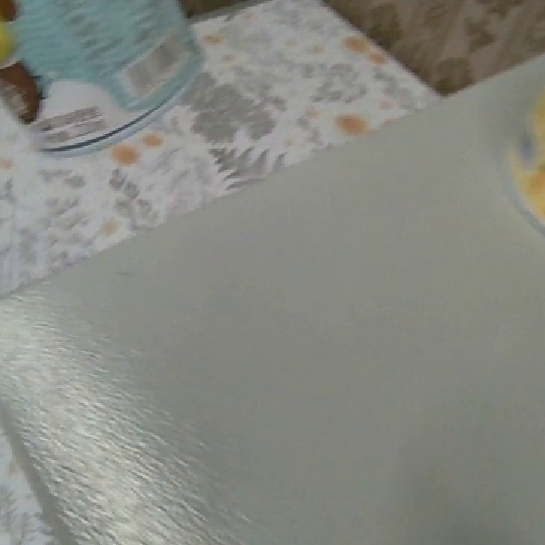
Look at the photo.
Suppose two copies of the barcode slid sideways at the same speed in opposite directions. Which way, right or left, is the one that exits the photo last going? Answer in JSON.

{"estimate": "right"}

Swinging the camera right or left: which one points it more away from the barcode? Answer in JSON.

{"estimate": "right"}

